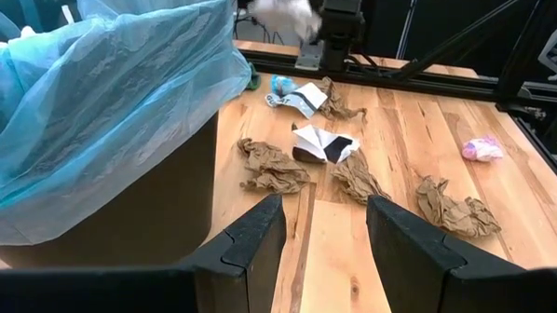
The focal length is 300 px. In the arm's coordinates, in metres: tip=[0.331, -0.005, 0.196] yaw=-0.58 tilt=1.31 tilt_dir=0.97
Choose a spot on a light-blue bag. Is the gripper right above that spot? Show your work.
Light-blue bag: at (116, 83)
Where the gripper would land: below the image
Error right in the image ≈ -0.100 m
Error up in the image ≈ 0.059 m
Image right, in the arm's axes = (cos(yaw), sin(yaw)) = (cos(-0.58), sin(-0.58)) = (0.836, -0.548)
Image up, in the arm's axes = (-sin(yaw), cos(yaw)) = (0.548, 0.836)
Move = error right × image right + error up × image up = -0.100 × (0.836, -0.548) + 0.059 × (0.548, 0.836) = (-0.051, 0.104) m
Goal = tip + move = (0.331, -0.005) + (-0.051, 0.104) = (0.280, 0.099) m
Distance to move = √((-0.051)² + 0.104²) = 0.116 m
Lined up (within 0.02 m)? 0.116 ≥ 0.02, so no
